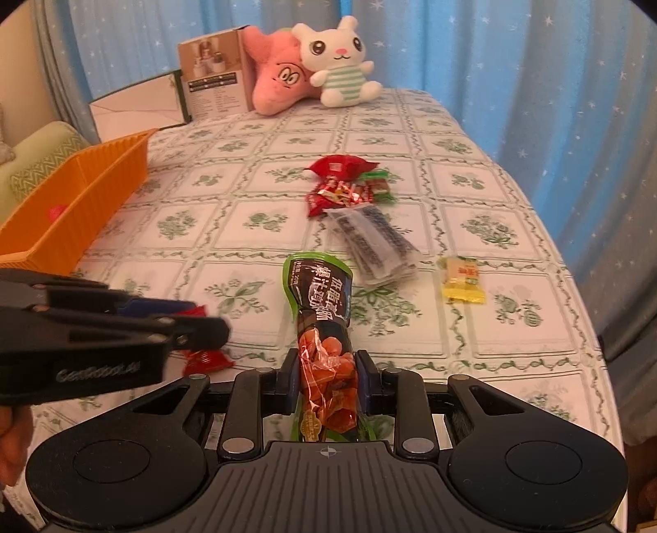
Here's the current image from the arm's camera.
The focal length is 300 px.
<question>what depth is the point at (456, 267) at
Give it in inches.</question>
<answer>Depth: 8.0 inches.</answer>
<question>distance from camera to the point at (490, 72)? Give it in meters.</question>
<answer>Roughly 0.533 meters.</answer>
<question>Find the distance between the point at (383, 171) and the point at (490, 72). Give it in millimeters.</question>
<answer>The distance is about 550 millimeters.</answer>
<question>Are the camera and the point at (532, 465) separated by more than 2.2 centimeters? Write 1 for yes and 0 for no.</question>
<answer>1</answer>
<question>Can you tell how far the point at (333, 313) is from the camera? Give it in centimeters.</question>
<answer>Approximately 14.8 centimeters.</answer>
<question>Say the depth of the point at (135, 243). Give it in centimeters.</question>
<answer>About 27.0 centimeters from the camera.</answer>
